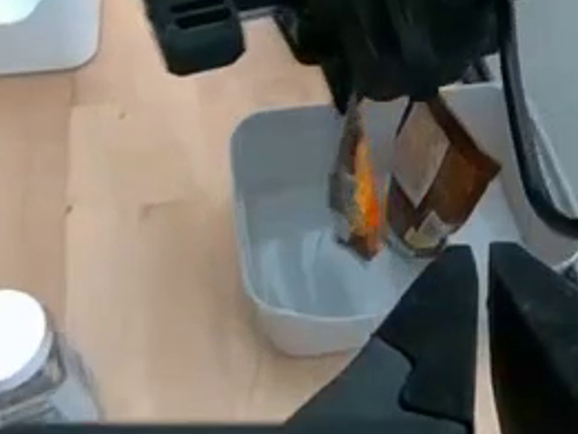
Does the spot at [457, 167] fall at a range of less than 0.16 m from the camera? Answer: No
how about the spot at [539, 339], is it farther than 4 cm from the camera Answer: Yes
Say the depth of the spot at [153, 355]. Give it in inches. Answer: 17.9 in or so.
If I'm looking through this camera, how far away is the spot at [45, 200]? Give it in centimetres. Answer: 51.7 cm, roughly.
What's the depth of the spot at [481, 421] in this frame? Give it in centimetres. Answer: About 9.3 cm.
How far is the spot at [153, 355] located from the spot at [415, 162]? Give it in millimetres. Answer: Roughly 194 mm in a straight line.
